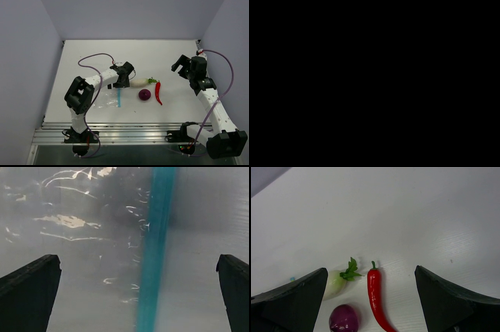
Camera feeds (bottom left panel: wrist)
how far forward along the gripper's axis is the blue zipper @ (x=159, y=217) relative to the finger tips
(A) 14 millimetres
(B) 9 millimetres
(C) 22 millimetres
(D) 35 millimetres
D

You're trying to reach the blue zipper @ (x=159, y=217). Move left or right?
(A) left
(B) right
B

